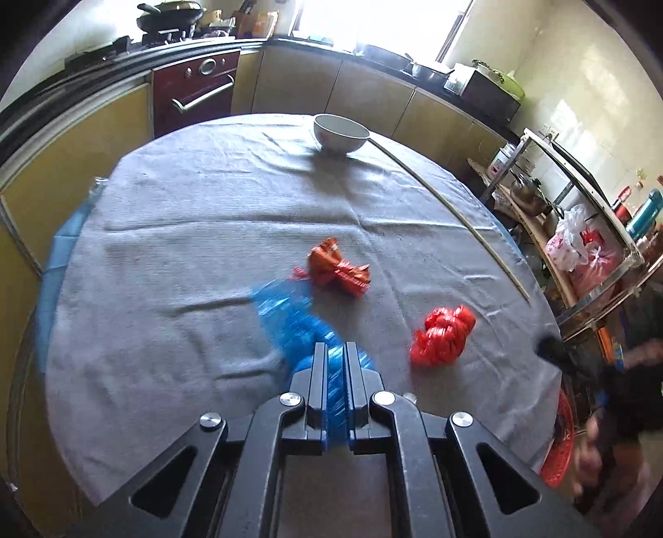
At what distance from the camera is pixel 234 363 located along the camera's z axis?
7.78 inches

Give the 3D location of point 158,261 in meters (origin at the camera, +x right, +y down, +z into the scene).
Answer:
(-0.182, -0.025, 0.224)

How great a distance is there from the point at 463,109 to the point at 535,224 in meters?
0.88

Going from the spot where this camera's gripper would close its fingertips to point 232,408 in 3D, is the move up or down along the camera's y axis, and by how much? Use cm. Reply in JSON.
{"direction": "down", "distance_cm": 6.5}

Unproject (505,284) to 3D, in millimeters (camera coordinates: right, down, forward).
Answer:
(321, 1, 388)

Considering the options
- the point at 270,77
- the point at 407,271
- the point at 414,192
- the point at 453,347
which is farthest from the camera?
the point at 270,77

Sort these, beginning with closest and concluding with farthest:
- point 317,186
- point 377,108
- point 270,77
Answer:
point 317,186 → point 270,77 → point 377,108

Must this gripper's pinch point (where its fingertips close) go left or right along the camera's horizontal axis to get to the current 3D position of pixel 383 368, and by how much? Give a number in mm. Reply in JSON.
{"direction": "right", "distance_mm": 52}

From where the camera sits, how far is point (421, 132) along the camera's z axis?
124.9 cm

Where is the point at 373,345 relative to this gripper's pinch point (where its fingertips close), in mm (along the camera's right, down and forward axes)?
(42, 26, 116)

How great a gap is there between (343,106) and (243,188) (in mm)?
1220

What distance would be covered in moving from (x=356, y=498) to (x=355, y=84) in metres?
1.56

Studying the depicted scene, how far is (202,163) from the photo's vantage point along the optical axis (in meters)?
0.33

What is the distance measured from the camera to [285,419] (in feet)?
0.23

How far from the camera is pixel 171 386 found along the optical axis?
16.8cm

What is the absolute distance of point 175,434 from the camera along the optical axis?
5.79 inches

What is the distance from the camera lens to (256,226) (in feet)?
0.95

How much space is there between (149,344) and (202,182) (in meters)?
0.24

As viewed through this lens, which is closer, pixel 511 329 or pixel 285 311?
pixel 285 311

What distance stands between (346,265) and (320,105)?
133.3cm

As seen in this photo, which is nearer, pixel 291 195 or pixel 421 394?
pixel 421 394

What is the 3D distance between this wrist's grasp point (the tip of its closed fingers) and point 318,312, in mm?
120

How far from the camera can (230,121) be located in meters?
0.44

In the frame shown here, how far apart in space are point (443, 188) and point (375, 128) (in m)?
1.01

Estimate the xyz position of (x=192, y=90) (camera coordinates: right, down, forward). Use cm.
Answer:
(-40.9, -57.0, 49.9)

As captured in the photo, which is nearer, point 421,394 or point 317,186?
point 421,394

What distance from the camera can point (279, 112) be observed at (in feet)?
3.90
